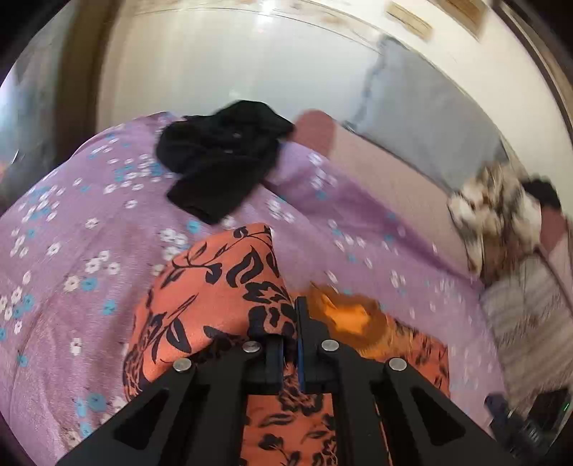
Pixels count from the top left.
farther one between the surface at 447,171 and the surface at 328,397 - the surface at 447,171
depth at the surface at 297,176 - 474 mm
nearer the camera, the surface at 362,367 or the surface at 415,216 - the surface at 362,367
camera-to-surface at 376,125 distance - 512 mm
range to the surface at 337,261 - 399 mm
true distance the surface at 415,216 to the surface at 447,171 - 262 mm
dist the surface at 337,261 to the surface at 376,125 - 415 mm
